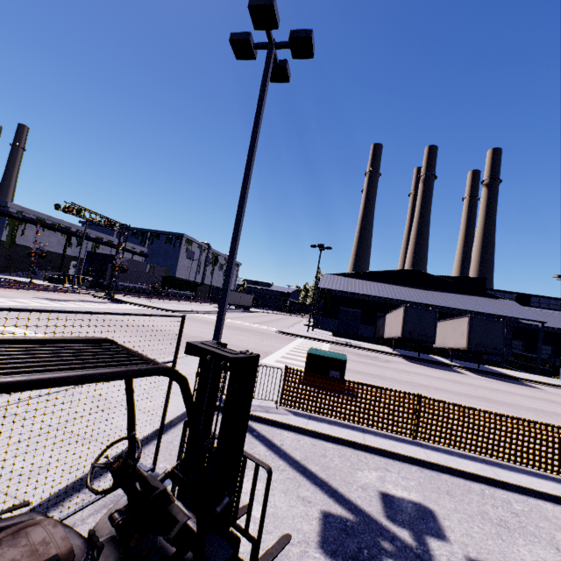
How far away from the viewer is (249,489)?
402 centimetres

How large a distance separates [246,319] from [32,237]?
38912 mm

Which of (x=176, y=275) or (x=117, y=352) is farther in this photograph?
(x=176, y=275)

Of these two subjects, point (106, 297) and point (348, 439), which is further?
point (106, 297)

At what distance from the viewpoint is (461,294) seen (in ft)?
120

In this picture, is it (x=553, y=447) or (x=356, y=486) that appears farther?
(x=553, y=447)

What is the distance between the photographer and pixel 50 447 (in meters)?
3.97

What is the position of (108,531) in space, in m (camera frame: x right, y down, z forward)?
(-1.38, 2.01, 2.25)

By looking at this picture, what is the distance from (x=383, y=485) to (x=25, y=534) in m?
4.85

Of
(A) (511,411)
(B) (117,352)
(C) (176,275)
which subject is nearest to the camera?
(B) (117,352)

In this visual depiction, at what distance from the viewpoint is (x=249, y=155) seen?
782cm

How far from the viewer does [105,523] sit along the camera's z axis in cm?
230

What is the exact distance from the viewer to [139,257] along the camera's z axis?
70.1 meters

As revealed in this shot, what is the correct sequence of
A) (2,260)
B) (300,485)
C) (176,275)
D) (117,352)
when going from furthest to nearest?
1. (176,275)
2. (2,260)
3. (300,485)
4. (117,352)

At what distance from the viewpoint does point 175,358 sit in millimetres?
4141

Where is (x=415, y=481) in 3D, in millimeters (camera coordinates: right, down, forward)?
(2387, 3569, 4977)

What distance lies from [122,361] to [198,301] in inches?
2301

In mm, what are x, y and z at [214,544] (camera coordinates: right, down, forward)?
(-509, 2032, 2156)

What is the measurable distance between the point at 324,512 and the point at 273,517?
2.48 feet

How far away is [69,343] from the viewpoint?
1907 mm

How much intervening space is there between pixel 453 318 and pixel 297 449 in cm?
2555

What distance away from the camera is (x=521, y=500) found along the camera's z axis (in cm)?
495

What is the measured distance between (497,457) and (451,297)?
33.3 m
